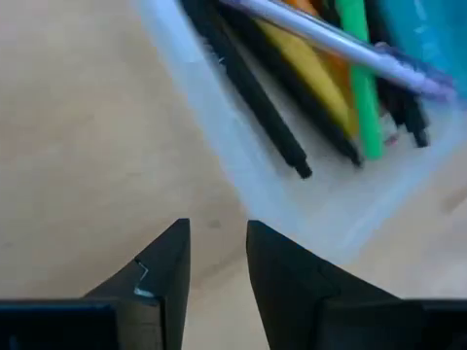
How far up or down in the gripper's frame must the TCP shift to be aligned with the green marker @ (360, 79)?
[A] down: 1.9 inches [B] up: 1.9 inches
B
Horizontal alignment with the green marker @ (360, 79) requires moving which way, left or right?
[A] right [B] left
A
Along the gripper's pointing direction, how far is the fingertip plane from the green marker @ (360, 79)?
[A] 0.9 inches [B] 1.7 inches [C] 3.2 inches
C
